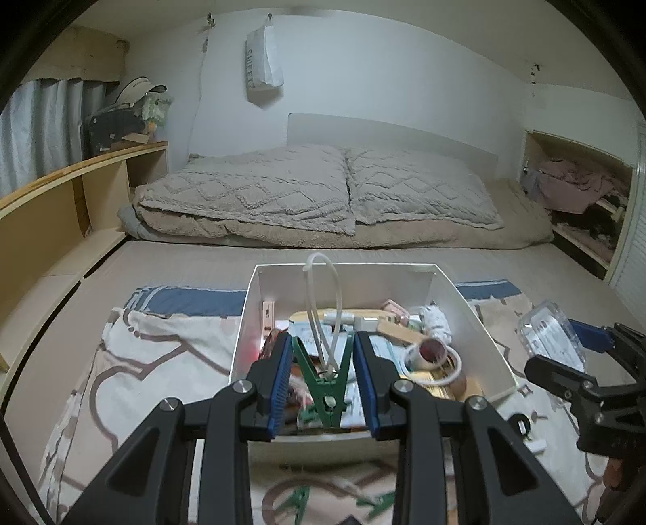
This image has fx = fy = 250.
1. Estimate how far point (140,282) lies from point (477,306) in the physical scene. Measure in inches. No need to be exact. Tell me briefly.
Straight-line distance, point (477,306) to point (140,282): 30 inches.
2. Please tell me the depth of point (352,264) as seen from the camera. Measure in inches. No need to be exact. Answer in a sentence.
The camera is separated from point (352,264) by 15 inches.
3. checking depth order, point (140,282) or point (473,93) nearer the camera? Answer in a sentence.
Depth-wise, of point (140,282) and point (473,93), the nearer is point (140,282).
